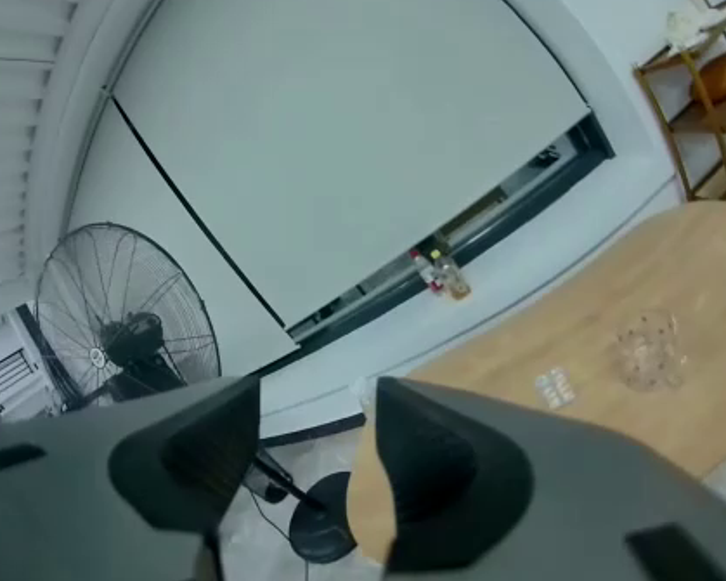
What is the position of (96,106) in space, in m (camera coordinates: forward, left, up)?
(0.927, 1.751, 1.193)

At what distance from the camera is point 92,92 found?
0.834m

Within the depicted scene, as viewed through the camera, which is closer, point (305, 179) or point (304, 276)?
point (305, 179)

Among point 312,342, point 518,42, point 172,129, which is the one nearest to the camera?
point 518,42

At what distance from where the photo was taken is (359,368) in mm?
1181

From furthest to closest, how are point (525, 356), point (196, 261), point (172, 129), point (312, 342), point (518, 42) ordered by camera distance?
point (312, 342), point (196, 261), point (172, 129), point (518, 42), point (525, 356)

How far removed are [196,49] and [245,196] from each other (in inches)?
32.70

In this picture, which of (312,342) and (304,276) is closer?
(304,276)

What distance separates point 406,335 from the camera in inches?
43.41

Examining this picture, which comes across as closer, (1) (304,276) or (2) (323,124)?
(2) (323,124)

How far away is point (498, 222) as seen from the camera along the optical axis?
116.0 cm

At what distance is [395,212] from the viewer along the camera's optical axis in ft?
3.493

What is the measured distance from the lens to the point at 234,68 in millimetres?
842

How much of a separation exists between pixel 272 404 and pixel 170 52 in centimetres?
207.3

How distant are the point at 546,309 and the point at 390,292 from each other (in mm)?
855

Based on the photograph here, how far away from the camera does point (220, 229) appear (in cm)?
121.4

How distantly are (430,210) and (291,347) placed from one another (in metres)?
1.040

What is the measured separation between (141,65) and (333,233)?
153.1cm

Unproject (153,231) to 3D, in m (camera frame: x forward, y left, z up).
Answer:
(1.296, 1.310, 0.341)

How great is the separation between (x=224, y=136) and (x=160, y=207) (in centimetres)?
64.5

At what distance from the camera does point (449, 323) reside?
994 millimetres

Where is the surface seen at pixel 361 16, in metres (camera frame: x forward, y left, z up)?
(0.716, -0.045, 1.066)

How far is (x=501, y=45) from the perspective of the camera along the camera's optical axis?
2.350 ft
